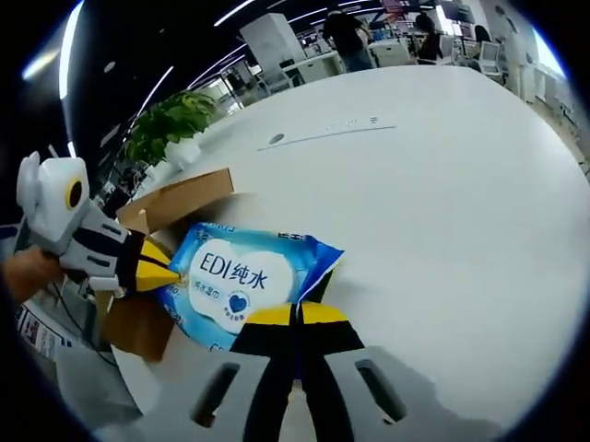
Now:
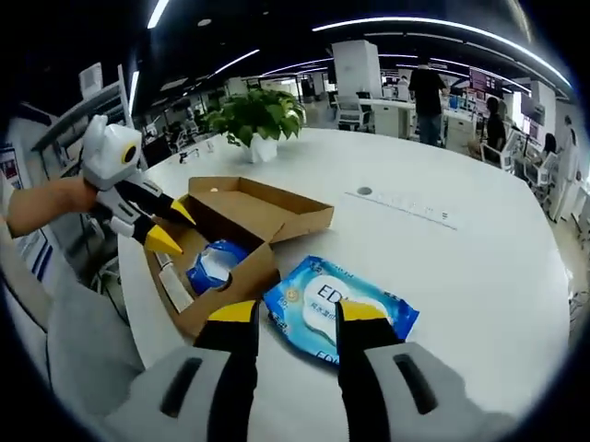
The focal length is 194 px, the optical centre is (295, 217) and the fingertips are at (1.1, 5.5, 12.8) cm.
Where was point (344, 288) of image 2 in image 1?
[227, 250]
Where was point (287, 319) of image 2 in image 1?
[179, 310]
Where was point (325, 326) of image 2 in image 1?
[210, 308]
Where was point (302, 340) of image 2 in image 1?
[197, 331]
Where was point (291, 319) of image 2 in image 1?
[183, 308]
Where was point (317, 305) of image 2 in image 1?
[200, 282]
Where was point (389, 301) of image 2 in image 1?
[291, 246]
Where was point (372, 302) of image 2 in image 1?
[265, 257]
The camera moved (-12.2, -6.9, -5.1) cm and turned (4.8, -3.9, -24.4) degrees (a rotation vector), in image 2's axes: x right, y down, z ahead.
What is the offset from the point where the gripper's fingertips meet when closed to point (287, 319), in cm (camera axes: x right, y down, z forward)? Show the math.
Match in image 1: (179, 310)
Lens distortion: too large to triangulate
Depth by eye ≈ 20.4 cm
Right of the camera ≈ -1.0 cm
Down from the camera ≈ 11.9 cm
Offset = (right, down, depth) - fingertips = (-1.0, 11.9, 20.4) - (1.1, 5.5, 12.8) = (-2.1, 6.4, 7.6) cm
Between the fingers? no
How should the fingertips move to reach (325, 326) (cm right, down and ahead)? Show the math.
Match in image 1: (210, 308)
Lens distortion: too large to triangulate
Depth by eye ≈ 19.1 cm
Right of the camera ≈ 3.4 cm
Down from the camera ≈ 12.2 cm
Offset = (right, down, depth) - fingertips = (3.4, 12.2, 19.1) - (1.1, 5.5, 12.8) = (2.3, 6.7, 6.3) cm
Between the fingers? no
